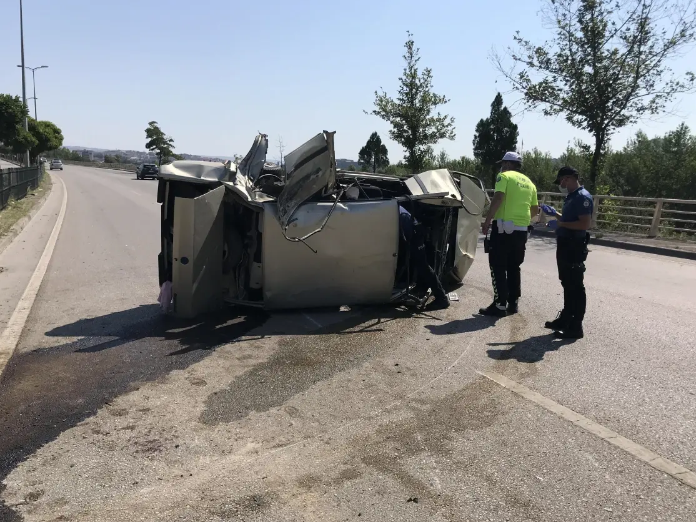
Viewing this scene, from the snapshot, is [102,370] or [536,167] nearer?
[102,370]

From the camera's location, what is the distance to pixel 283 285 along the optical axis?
242 inches

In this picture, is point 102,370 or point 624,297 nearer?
point 102,370

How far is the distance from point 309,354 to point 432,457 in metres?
2.00

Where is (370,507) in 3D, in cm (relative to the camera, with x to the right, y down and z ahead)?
(11, 126, 293)

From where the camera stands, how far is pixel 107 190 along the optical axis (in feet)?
104

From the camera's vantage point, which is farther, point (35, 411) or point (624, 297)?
point (624, 297)

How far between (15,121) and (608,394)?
27.0 meters

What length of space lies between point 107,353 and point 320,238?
234 centimetres

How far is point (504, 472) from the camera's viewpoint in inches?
129

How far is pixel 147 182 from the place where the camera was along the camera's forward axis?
43.8 meters

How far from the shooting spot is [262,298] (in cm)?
632

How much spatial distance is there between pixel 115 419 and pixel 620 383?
3.84m

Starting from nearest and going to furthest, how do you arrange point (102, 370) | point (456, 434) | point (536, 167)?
point (456, 434) → point (102, 370) → point (536, 167)

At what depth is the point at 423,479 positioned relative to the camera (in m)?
3.19

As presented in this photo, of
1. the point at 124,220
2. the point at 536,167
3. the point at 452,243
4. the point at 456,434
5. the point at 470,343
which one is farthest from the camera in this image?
the point at 536,167

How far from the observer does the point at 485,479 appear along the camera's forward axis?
3200 mm

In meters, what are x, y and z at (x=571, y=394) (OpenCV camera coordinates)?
(1.70, 1.02, 4.38)

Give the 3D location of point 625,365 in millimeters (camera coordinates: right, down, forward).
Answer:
(2442, 920, 5053)

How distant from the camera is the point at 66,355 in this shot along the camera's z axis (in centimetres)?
512

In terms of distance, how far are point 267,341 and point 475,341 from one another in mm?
2050

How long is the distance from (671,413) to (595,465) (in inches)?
45.0

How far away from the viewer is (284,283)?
6153 millimetres
